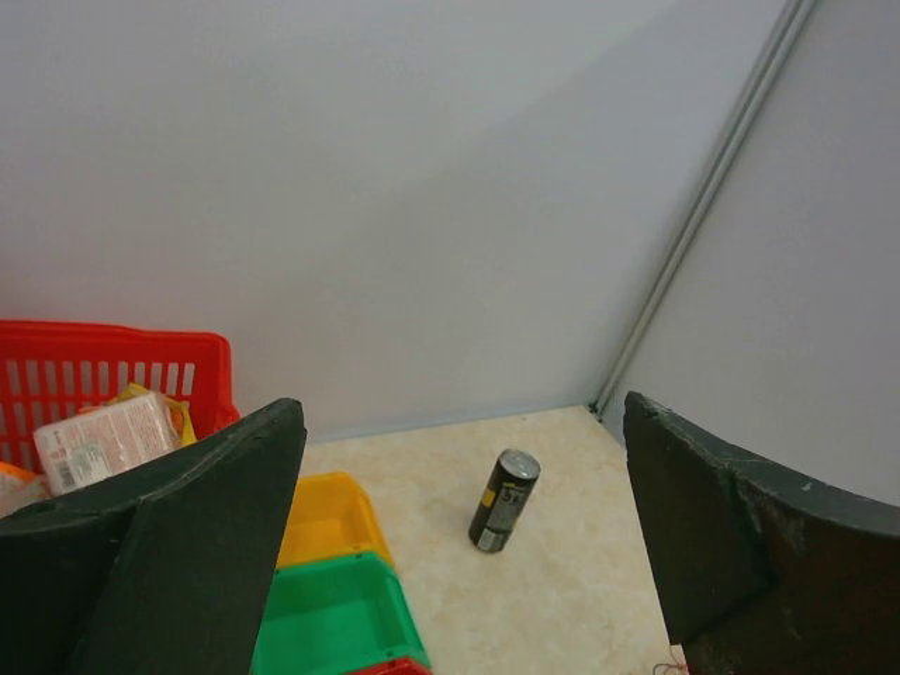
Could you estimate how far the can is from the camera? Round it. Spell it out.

Sixty-nine centimetres

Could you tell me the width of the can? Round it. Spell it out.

Five centimetres

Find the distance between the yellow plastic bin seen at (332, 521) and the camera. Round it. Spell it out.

Seventy-two centimetres

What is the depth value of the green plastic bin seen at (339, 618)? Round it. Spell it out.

Sixty-two centimetres

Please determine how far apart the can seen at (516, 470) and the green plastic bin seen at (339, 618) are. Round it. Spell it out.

Twenty-seven centimetres

